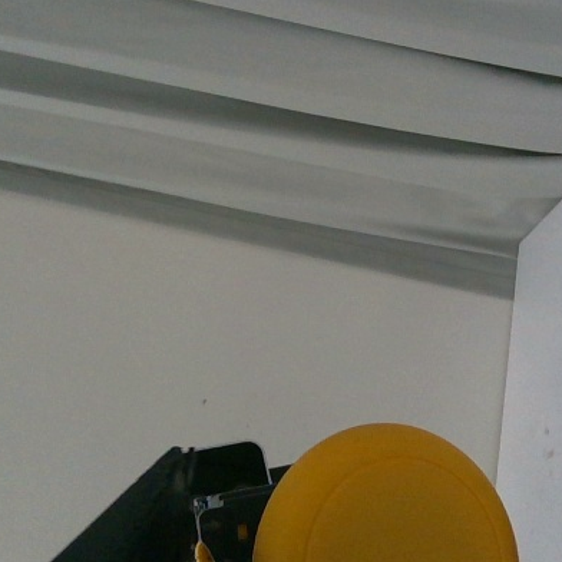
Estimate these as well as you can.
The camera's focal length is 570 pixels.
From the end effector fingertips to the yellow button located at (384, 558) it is 26 mm.
